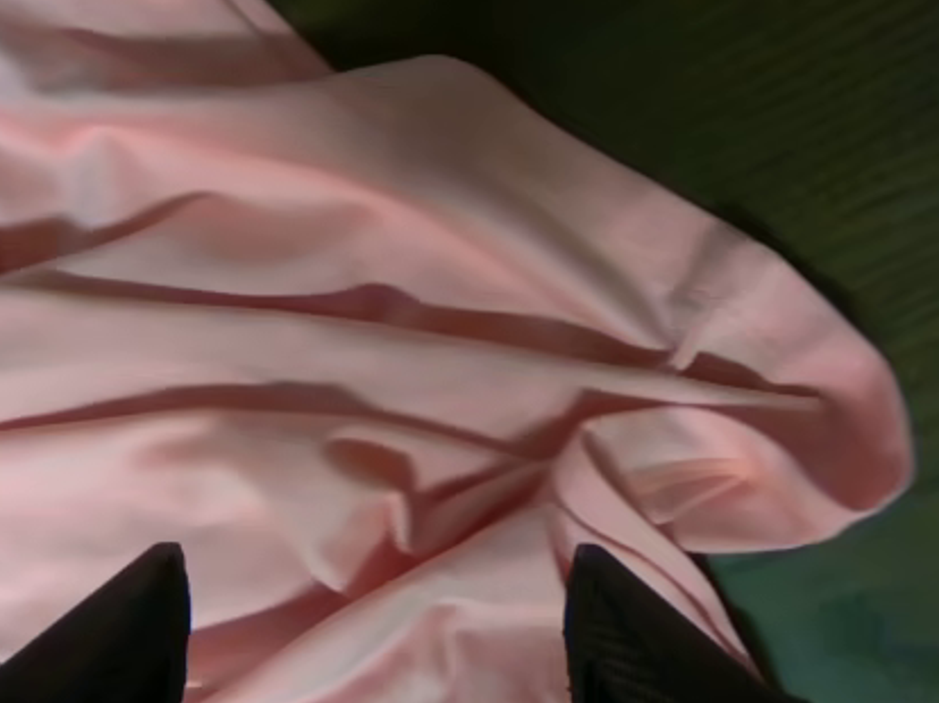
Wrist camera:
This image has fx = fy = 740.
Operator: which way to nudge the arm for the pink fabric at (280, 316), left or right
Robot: left
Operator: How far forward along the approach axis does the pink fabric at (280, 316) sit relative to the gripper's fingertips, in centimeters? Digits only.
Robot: 9.7
